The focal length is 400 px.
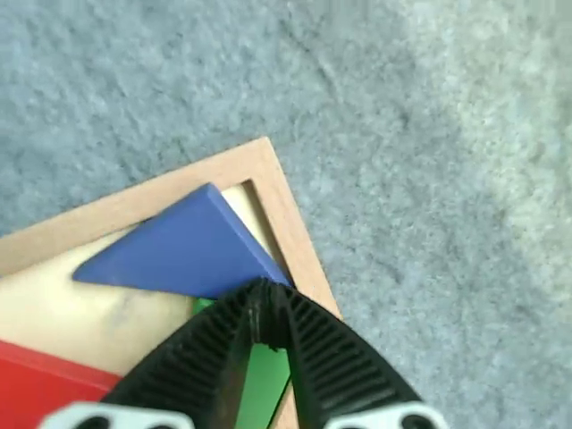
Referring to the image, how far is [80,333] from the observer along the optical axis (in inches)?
4.74

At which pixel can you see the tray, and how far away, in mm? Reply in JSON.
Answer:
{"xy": [295, 232], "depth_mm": 123}

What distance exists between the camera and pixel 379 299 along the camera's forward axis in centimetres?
13.9

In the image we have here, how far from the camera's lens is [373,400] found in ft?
0.261

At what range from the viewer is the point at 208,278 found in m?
0.117

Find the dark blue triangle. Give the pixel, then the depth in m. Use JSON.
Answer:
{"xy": [189, 246], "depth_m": 0.114}

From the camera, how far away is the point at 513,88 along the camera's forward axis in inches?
5.52

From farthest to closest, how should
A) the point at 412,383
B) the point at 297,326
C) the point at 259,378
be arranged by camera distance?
the point at 412,383
the point at 259,378
the point at 297,326

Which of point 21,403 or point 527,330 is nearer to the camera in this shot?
point 21,403

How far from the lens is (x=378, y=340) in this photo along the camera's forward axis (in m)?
0.140

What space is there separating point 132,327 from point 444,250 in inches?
4.15

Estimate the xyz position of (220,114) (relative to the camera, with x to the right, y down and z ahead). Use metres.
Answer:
(-0.023, -0.031, 0.124)

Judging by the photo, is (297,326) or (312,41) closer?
(297,326)

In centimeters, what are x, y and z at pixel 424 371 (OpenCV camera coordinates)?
(4.6, 5.6, 14.4)

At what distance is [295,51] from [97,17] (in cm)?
5.8

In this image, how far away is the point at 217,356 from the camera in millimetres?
91

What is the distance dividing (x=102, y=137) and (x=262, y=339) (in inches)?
2.94

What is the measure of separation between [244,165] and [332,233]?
37 millimetres

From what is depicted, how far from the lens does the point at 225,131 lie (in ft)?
0.408
